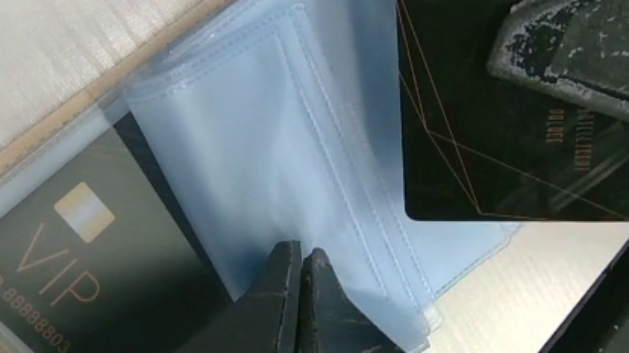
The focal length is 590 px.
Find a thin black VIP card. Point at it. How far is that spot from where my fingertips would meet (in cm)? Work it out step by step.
Where the fingertips would meet: pixel (297, 263), depth ≈ 14.9 cm
Thin black VIP card: pixel (96, 270), depth ≈ 12.7 cm
Forward = object depth - fingertip depth = 12.7 - 14.9 = -2.2 cm
Right of the fingertips ≈ -4.3 cm
Down from the fingertips ≈ -0.1 cm
Straight-line distance = √(forward² + right² + down²) = √((-2.2)² + (-4.3)² + (-0.1)²) = 4.8 cm
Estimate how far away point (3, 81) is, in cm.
12.3
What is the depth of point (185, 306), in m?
0.136
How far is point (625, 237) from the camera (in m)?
0.227
